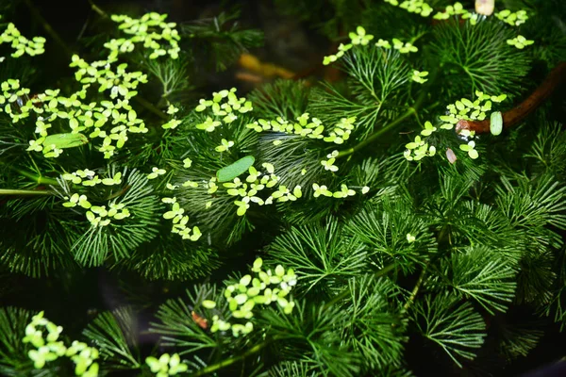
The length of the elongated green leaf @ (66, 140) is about 1.8 centimetres.
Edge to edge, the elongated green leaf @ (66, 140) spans 0.5 centimetres.
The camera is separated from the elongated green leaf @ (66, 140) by 32.3 centimetres.
